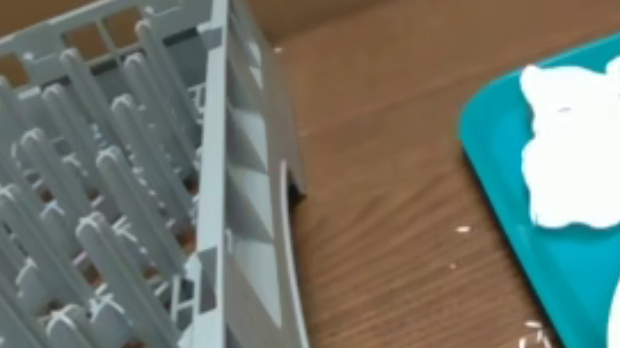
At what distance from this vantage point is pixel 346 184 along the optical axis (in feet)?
1.397

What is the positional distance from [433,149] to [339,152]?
0.202 ft

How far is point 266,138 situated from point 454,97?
143 millimetres

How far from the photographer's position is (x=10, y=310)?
0.318 meters

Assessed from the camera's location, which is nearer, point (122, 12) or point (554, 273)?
point (554, 273)

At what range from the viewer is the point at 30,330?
1.077 ft

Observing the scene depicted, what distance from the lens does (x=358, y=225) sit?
392 mm

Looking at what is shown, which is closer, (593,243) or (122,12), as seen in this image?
(593,243)

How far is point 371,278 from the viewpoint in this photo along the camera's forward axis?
357 millimetres

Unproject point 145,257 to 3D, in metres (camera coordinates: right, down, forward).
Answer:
(-0.088, 0.044, 0.405)

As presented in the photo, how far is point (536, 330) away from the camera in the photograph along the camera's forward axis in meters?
0.300

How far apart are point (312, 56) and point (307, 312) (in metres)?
0.272

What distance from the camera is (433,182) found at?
1.307 ft

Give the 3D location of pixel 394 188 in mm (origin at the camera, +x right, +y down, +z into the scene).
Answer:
(46, 7, 405)

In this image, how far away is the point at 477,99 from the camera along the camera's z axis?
41.2 cm

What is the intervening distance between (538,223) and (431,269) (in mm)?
53

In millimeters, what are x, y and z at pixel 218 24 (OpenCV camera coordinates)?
(-50, -81, 399)

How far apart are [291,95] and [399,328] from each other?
0.250m

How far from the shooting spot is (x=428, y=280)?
342 mm

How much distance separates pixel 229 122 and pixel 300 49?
27.9 centimetres
